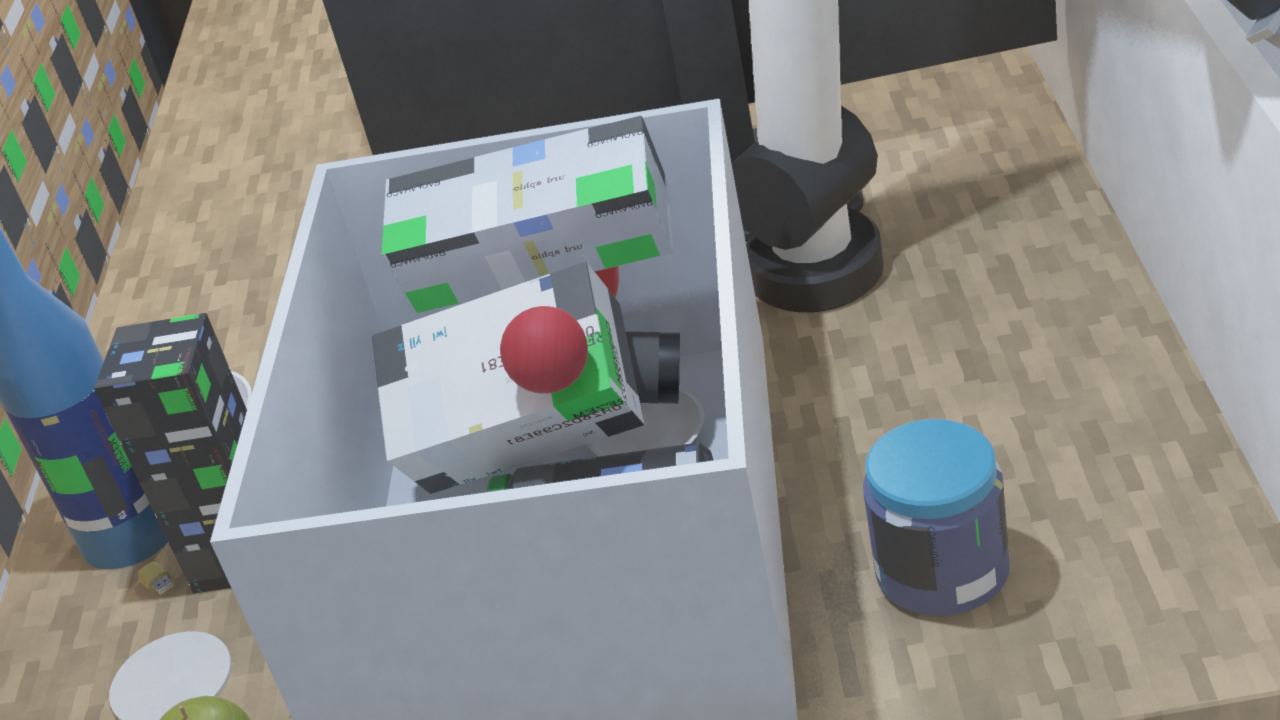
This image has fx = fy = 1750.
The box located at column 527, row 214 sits 46.3in from the camera.
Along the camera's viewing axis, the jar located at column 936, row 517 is 41.9in out.
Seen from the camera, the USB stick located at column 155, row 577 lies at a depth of 50.3in.
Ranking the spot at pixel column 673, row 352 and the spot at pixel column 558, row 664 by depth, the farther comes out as the spot at pixel column 673, row 352.
